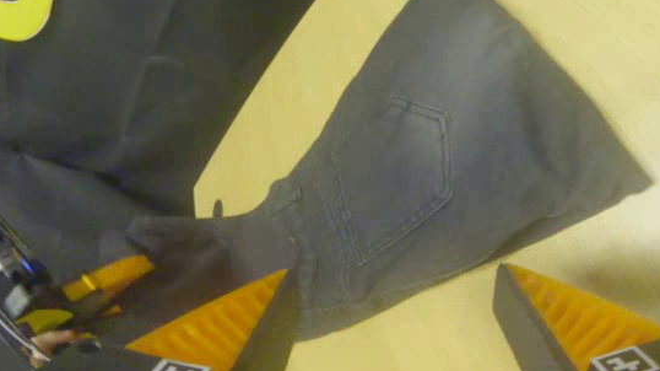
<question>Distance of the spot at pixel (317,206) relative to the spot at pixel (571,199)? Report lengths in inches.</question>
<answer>9.0in</answer>
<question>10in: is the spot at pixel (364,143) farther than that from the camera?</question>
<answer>Yes</answer>
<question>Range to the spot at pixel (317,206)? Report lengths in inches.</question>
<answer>14.0in</answer>
